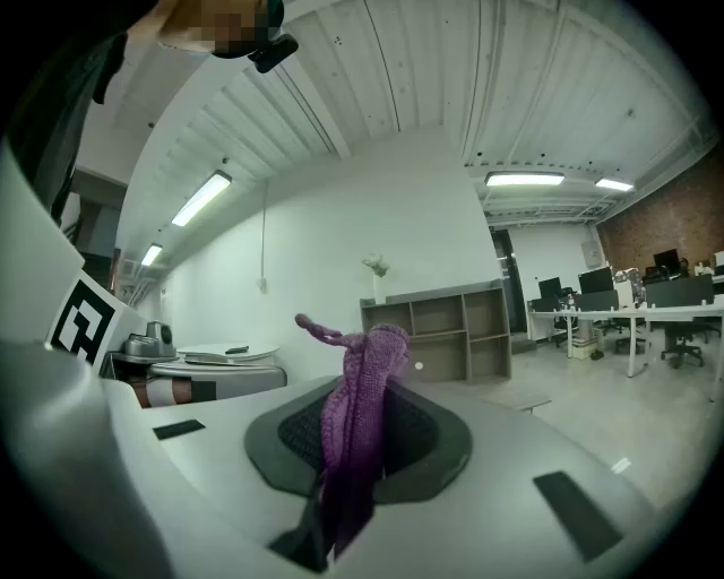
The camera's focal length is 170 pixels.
Work out how far the surface at [256, 258] is from the camera's viewpoint. Round it.
=> 1.5m
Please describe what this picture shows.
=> The picture shows a wide-angle view of an office-like room in which a purple knitted item is held in front of the camera, with a grey shelving unit, desks, chairs and monitors in the background.
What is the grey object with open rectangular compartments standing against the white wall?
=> It is a low shelving unit.
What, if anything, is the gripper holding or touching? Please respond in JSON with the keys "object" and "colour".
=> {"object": "knitted fabric item", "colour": "purple"}
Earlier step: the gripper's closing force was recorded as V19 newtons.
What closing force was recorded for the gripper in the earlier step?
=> The recorded closing force was V19 newtons.
how far is the shelf @ [448, 330] from the cloth @ [352, 435] in real life
Round it.
=> 1.0m
